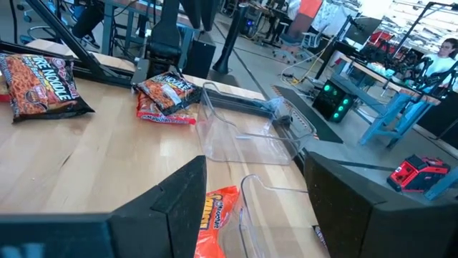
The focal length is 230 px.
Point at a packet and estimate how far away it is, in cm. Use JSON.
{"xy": [45, 97], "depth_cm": 41.6}
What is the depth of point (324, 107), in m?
3.428
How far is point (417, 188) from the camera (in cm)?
248.7
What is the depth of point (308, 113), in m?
3.328
